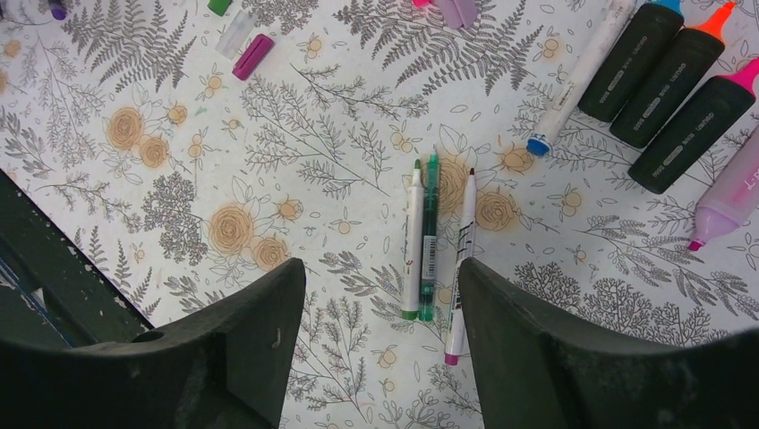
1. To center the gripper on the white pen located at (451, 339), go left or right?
right
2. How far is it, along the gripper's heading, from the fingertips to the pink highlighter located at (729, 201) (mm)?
That'd be 70 mm.
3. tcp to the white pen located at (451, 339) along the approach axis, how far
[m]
It's 0.02 m.
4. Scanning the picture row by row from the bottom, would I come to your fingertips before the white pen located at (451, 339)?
No.
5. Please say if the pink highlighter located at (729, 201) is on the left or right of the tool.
Right, that's it.
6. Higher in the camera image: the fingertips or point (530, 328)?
In the camera image, the fingertips appear higher than point (530, 328).
